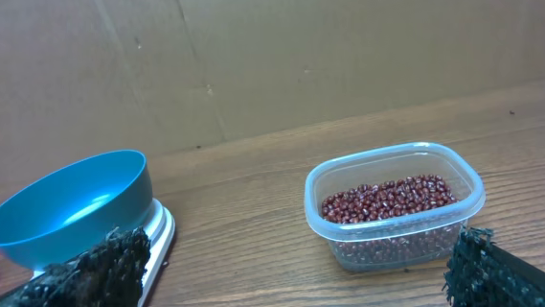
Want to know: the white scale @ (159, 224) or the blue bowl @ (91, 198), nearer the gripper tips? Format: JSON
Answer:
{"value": "white scale"}
